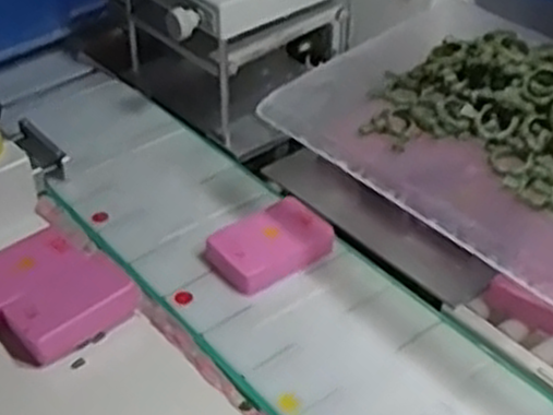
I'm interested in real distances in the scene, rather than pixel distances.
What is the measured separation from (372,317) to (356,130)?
0.105 metres

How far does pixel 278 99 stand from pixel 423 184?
4.29 inches

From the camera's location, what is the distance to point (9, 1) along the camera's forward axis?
2.241ft

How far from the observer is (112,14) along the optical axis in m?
0.750

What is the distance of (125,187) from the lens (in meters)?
0.565

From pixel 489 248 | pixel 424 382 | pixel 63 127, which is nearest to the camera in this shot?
pixel 489 248

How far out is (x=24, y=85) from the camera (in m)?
0.716

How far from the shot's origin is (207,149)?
2.008ft

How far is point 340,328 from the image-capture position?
475 millimetres

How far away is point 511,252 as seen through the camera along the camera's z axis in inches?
15.62

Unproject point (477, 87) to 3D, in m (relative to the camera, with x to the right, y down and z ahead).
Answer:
(0.105, -0.062, 0.459)

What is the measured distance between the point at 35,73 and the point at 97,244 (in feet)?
0.834

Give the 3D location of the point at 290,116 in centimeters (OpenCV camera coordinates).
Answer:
(0.7, -5.1, 48.2)

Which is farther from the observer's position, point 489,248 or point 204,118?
point 204,118

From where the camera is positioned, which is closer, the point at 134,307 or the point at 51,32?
the point at 134,307

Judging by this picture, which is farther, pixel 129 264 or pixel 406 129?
pixel 129 264

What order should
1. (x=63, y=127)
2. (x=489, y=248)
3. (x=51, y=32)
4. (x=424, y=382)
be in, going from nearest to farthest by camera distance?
1. (x=489, y=248)
2. (x=424, y=382)
3. (x=63, y=127)
4. (x=51, y=32)

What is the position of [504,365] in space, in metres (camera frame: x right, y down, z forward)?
(0.121, 0.085, 0.457)

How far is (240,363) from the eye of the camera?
45.2 centimetres

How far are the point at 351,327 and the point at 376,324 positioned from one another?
0.014 metres

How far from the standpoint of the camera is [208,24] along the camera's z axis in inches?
22.39

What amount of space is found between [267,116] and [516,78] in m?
0.136

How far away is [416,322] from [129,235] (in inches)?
7.32
